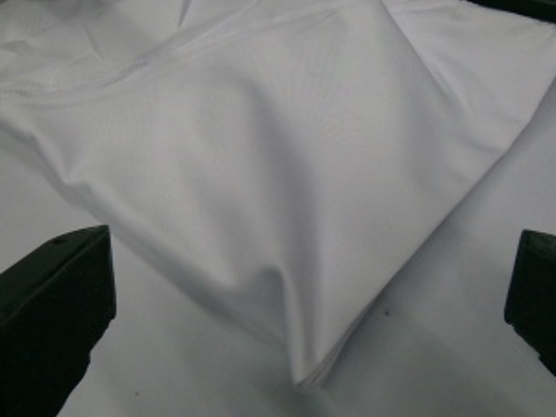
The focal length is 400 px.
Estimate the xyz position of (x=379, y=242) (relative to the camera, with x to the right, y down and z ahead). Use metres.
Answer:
(0.031, 0.010, 0.122)

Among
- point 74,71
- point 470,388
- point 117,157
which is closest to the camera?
point 470,388

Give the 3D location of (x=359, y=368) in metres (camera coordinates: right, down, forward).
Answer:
(0.023, 0.045, 0.114)

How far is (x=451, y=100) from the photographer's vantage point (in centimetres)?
15.8

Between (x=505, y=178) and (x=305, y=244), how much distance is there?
3.09 inches

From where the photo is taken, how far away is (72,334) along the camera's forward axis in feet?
0.228

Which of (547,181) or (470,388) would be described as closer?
(470,388)

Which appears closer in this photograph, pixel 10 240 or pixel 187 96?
pixel 10 240

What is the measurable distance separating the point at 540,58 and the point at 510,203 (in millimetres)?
62

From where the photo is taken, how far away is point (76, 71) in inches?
7.10

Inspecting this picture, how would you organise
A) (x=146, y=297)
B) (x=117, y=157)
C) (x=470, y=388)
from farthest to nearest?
(x=117, y=157) > (x=146, y=297) > (x=470, y=388)

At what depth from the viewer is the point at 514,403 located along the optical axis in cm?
10.7

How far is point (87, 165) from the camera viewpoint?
0.498 feet

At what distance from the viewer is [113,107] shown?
0.558 ft

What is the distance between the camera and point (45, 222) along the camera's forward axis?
14.9 cm

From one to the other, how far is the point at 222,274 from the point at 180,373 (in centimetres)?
3.2

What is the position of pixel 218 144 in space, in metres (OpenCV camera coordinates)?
(-0.023, -0.024, 0.153)

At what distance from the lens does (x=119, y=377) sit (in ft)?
0.385

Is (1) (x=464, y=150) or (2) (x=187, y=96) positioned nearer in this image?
(1) (x=464, y=150)

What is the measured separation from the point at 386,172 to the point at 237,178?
0.051 meters

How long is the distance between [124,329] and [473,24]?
18.2cm

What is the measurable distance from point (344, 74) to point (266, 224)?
80mm

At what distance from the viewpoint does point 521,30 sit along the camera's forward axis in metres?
0.163
